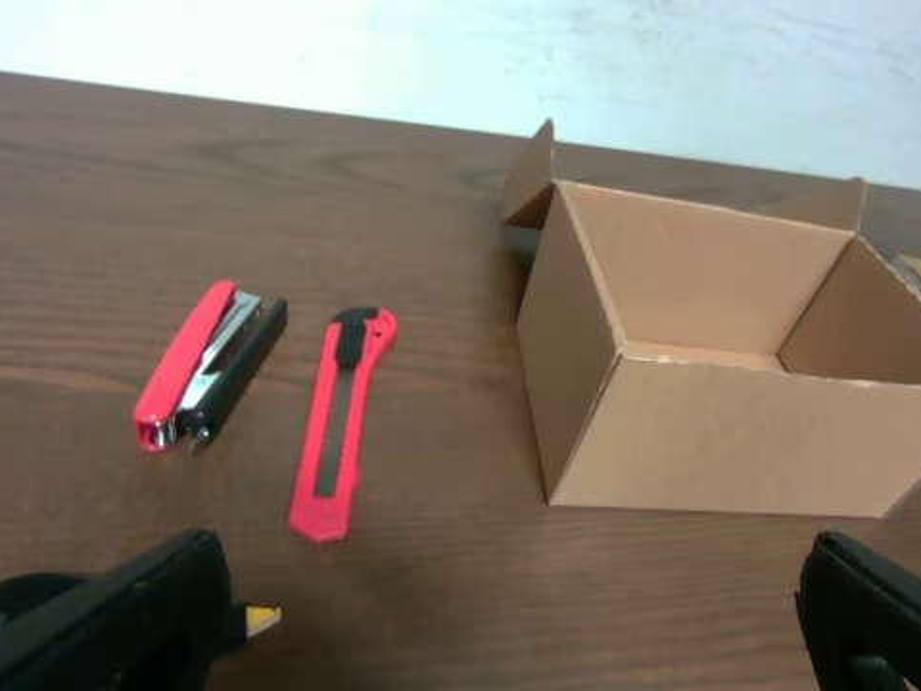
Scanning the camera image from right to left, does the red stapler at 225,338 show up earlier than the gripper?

no

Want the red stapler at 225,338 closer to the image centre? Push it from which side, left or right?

left

